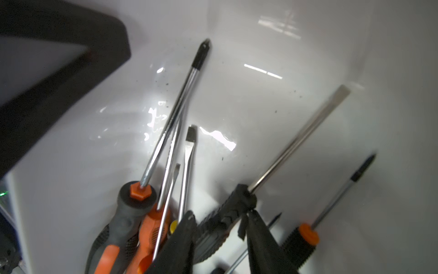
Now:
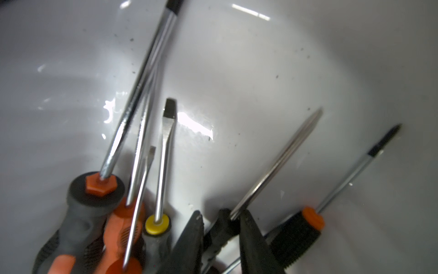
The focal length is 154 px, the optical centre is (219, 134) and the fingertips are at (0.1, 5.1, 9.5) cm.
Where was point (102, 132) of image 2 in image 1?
[143, 149]
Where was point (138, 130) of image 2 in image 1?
[168, 150]
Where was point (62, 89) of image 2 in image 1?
[116, 121]
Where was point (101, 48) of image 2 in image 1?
[145, 91]
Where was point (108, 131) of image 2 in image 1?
[147, 149]
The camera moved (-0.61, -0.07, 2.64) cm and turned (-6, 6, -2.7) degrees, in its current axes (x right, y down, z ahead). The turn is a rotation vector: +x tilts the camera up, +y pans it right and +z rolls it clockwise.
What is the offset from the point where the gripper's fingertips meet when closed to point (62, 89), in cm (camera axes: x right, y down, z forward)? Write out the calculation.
Match in image 1: (116, 121)
Lens distortion: small
Corrected for the turn = (116, 121) rotated by (6, -6, 2.7) degrees = (90, 97)
Shift in x = 90 - 62 = 28 px
Pixels from centre = 90 - 219 = -129 px
Depth = (focal length × move right - pixels from centre × move ahead) / shift = (154 × (-0.61) - (-129) × 2.64) / 28 = (-93.94 - (-340.56)) / 28 = 246.62 / 28 = 8.8 cm
Right of the camera ≈ -9.0 cm
Down from the camera ≈ -2.4 cm
Offset = (right, down, depth) - fingertips = (-9.0, -2.4, 8.8) - (0.1, 5.1, 9.5) = (-9.1, -7.5, -0.7) cm
Is that point where the fingertips would close? no
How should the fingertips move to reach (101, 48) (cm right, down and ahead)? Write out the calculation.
Match in image 1: (145, 91)
Lens distortion: small
Corrected for the turn = (145, 91) rotated by (6, -6, 2.7) degrees = (123, 66)
Shift in x = 123 - 101 = 22 px
Pixels from centre = 123 - 219 = -96 px
Depth = (focal length × move right - pixels from centre × move ahead) / shift = (154 × (-0.61) - (-96) × 2.64) / 22 = (-93.94 - (-253.44)) / 22 = 159.5 / 22 = 7.2 cm
Right of the camera ≈ -5.5 cm
Down from the camera ≈ -3.8 cm
Offset = (right, down, depth) - fingertips = (-5.5, -3.8, 7.2) - (0.1, 5.1, 9.5) = (-5.6, -8.9, -2.3) cm
Is that point where the fingertips would close? no
